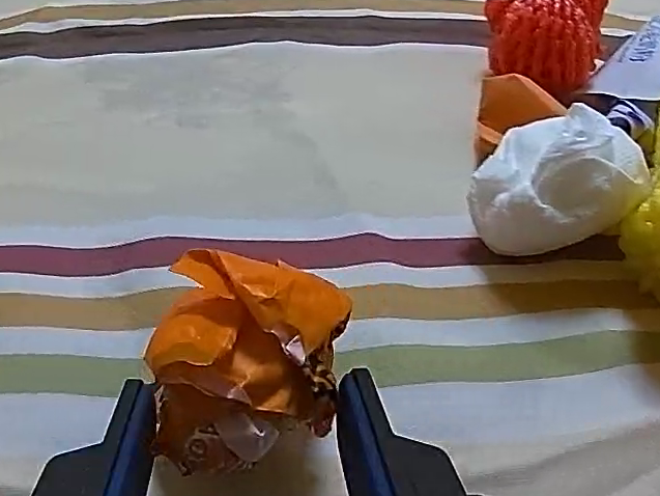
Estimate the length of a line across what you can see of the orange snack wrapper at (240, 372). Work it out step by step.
Real span ~ 4.2 cm
Edge pixels: (225, 471), (259, 260)
Apparent span = sqrt((259 - 225)**2 + (471 - 260)**2) = 214 px
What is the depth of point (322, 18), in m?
0.294
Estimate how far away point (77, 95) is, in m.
0.250
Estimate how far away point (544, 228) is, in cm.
16.3
